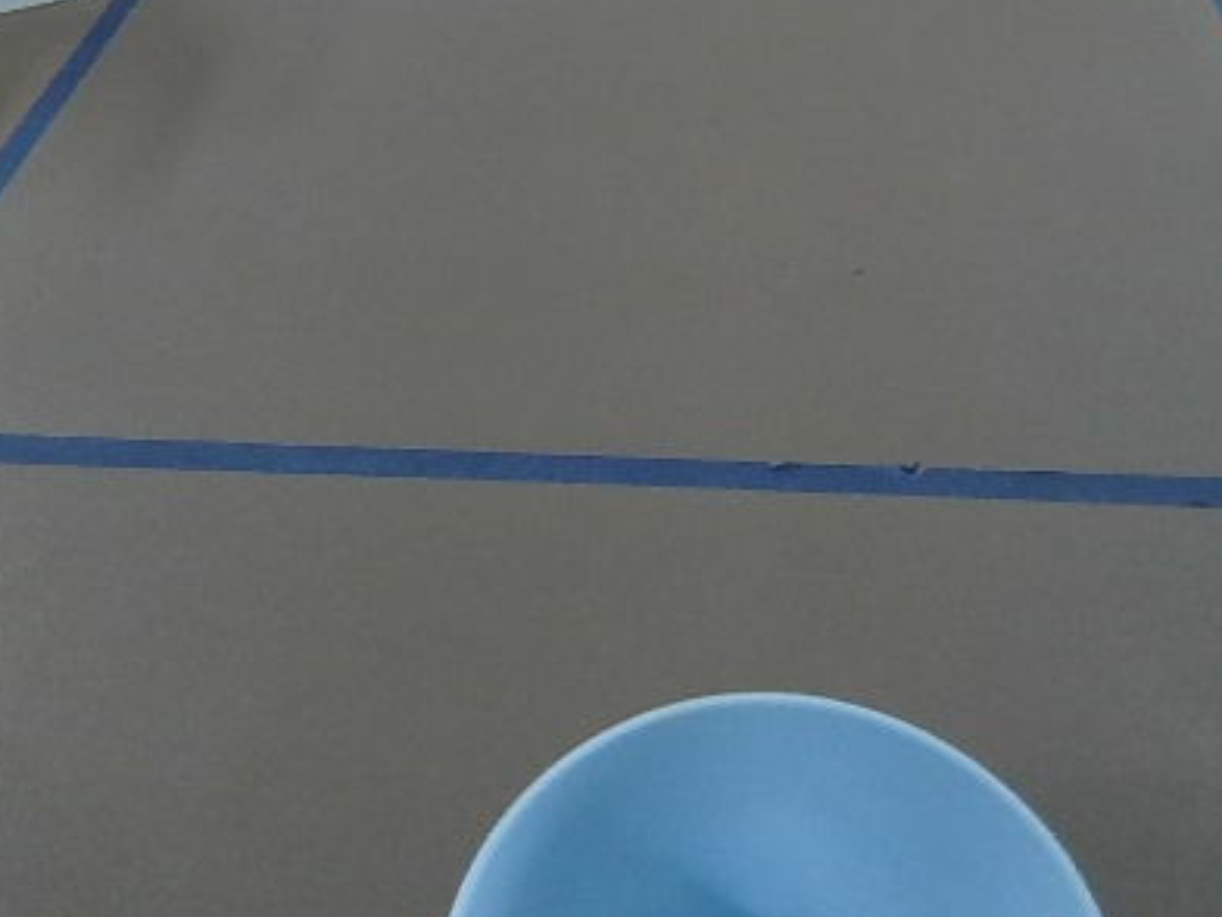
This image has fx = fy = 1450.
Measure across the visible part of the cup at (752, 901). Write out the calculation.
Real size ≈ 7.3 cm
Opposite edges: (456, 901), (1092, 901)
Size in the image = 1092 − 456 = 636 px
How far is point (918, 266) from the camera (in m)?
0.404
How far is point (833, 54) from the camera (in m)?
0.497
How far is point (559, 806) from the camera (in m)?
0.181
